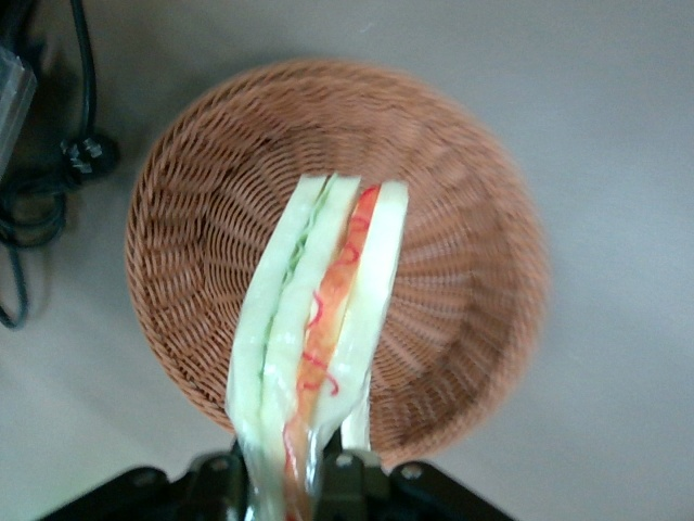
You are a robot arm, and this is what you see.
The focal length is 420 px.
Give the depth of the round reddish-brown basket near x=455, y=195 relative to the camera. Answer in centimeters. Return JSON. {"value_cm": 28}
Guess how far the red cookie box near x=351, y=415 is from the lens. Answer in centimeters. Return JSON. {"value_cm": null}
Point to a sandwich, then give the depth in centimeters. Return JSON. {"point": [320, 338], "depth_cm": 13}
